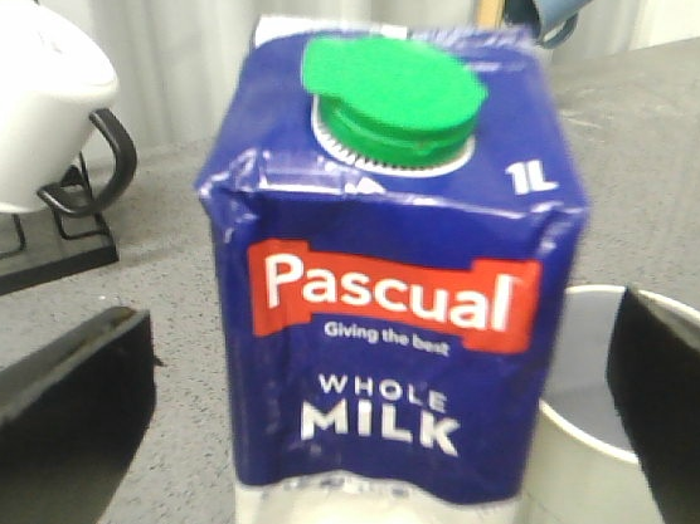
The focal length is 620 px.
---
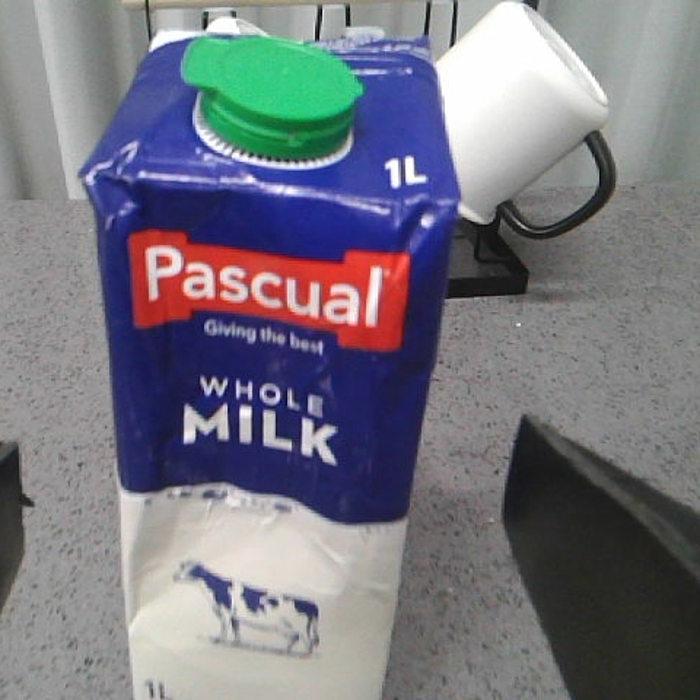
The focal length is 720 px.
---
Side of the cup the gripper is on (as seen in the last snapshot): left
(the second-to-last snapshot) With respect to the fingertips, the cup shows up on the left side of the frame.
